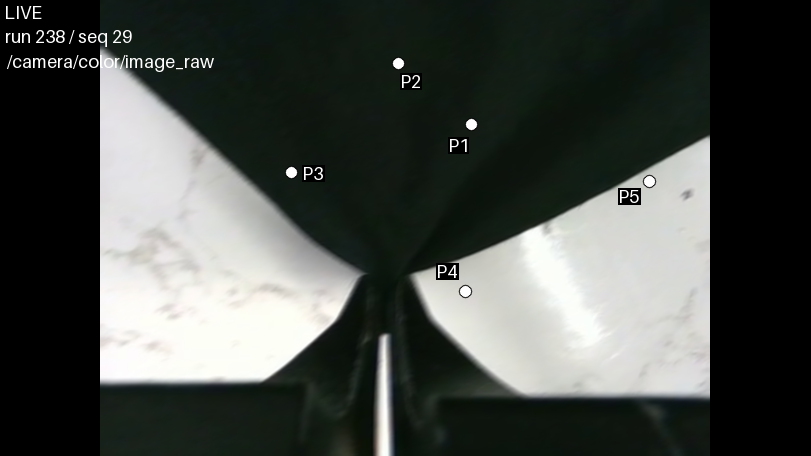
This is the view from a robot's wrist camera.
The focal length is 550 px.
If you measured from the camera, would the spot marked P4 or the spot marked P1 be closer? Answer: spot marked P1
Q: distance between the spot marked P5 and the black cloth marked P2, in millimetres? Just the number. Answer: 69
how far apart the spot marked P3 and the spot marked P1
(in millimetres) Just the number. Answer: 44
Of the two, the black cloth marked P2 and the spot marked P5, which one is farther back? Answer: spot marked P5
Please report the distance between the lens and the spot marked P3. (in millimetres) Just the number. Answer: 132
